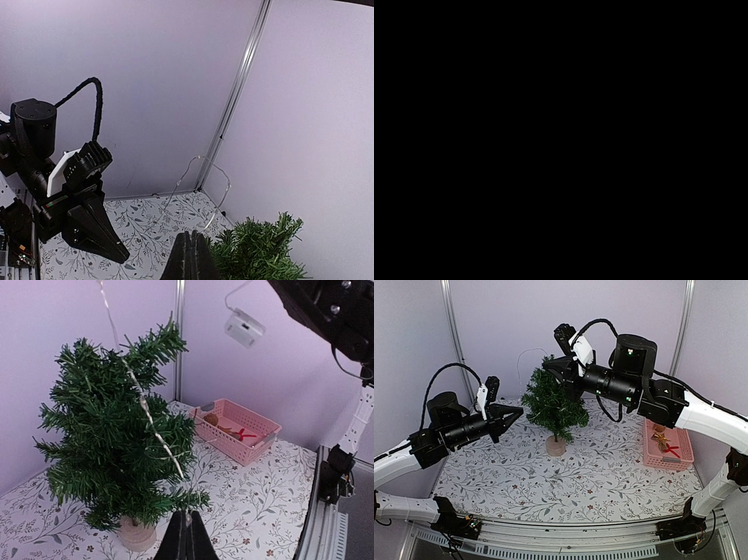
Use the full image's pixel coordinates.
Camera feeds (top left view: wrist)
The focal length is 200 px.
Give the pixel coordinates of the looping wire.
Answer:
[225,175]

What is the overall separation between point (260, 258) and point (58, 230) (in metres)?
0.236

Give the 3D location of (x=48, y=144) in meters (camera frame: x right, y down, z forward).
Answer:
(-0.172, 0.008, 0.206)

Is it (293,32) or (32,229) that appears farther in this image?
(293,32)

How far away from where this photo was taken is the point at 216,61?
704 mm

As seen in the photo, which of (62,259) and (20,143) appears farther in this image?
(62,259)

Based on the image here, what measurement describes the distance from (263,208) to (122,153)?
55.8 cm

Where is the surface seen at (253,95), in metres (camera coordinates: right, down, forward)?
(0.260, -0.171, 0.743)

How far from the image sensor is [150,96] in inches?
25.41

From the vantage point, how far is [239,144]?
800 millimetres

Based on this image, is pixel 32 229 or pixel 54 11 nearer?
pixel 54 11

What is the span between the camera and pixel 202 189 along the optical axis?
967mm

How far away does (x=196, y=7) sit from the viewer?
56.1cm

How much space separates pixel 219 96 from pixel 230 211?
49.3 centimetres

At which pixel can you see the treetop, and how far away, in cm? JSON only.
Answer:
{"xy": [262, 253], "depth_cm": 20.3}

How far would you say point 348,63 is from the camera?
1.417ft

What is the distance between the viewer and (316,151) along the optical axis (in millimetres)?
529

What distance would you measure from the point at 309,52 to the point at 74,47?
0.730 meters

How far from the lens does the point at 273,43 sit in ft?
2.170
